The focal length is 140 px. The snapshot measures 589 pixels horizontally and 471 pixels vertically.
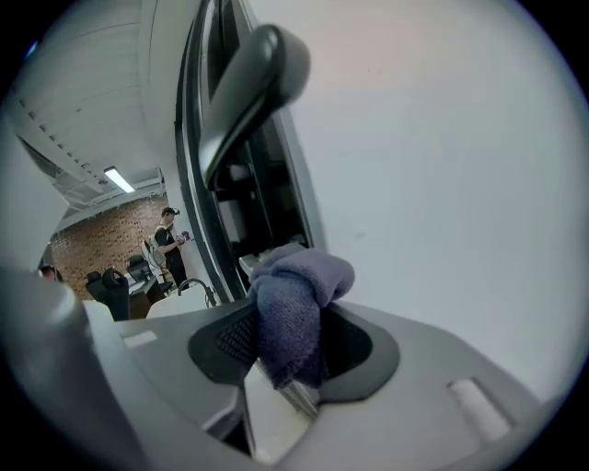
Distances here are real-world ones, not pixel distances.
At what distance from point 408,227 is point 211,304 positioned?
115.8 cm

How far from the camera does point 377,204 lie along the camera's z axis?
75mm

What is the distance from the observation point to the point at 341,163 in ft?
0.272

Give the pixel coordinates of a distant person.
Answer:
(170, 239)

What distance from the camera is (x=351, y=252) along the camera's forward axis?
0.097 m

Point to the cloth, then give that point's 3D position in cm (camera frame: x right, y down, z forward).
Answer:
[300,277], at (0.3, 2.8, 8.4)

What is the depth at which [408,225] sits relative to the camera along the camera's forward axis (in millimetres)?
66

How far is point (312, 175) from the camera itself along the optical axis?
0.329 ft

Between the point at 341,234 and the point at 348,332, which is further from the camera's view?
the point at 341,234

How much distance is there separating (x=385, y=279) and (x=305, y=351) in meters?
0.073

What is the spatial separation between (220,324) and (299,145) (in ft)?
0.423

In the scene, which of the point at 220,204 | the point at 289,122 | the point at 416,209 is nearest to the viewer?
the point at 416,209

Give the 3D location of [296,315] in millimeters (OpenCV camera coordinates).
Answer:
(1, 53, 80)

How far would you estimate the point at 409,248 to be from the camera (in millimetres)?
67

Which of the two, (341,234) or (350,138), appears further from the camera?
(341,234)

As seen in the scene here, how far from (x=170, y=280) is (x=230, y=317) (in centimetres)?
311.4

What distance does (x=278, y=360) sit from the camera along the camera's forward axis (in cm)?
7.1

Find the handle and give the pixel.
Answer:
[249,82]

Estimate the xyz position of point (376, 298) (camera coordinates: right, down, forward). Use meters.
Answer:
(0.063, 0.051, 0.092)

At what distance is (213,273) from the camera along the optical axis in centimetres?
155.1
